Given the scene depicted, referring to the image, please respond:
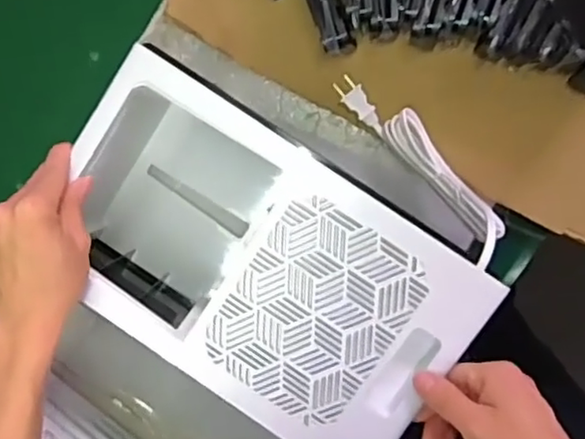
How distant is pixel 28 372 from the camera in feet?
1.363

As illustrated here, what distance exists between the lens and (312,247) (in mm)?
485

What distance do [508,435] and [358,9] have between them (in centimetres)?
35.8

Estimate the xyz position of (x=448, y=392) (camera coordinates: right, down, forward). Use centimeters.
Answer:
(11.3, 12.7, 46.3)

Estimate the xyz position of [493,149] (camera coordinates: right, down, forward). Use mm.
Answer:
(192, -68, 618)

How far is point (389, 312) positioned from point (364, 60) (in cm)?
25.1

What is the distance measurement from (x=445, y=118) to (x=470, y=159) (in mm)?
47

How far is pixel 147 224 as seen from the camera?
2.116 ft

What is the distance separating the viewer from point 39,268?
431 millimetres

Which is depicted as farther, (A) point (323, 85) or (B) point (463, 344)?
(A) point (323, 85)

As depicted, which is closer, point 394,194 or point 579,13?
point 579,13

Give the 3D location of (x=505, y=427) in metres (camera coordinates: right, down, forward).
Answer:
(0.144, 0.143, 0.436)

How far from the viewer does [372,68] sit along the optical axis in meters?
0.601

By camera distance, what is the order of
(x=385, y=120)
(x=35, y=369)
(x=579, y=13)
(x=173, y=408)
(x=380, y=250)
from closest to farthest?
1. (x=35, y=369)
2. (x=380, y=250)
3. (x=579, y=13)
4. (x=385, y=120)
5. (x=173, y=408)

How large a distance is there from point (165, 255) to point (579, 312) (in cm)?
134.3

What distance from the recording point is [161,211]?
2.123ft

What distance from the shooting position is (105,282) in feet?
1.631

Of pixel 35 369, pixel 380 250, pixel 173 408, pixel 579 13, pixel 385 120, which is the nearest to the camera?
pixel 35 369

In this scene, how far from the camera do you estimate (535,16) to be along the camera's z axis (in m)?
0.541

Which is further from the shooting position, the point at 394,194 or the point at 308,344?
the point at 394,194

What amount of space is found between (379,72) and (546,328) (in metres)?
1.311

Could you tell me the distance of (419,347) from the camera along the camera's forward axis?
0.506 m

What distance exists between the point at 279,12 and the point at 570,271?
130.8 cm
